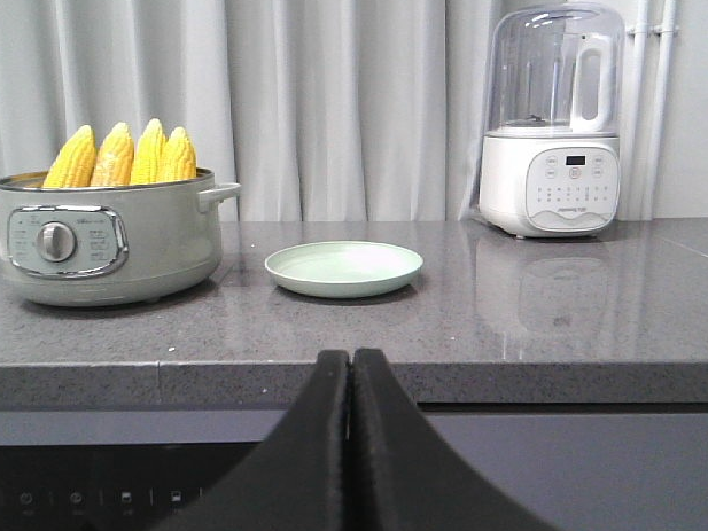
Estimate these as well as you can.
distance camera the point at (x=328, y=34)
Answer:
102.2 cm
quick q: the point at (x=197, y=320) farther from cam than the point at (x=405, y=376)? Answer yes or no.
Answer:
yes
I want the one farther from the camera, the point at (x=675, y=178) or the point at (x=87, y=219).
Answer:
the point at (x=675, y=178)
Which one is more in the foreground, the point at (x=323, y=247) or the point at (x=193, y=452)?
Answer:
the point at (x=193, y=452)
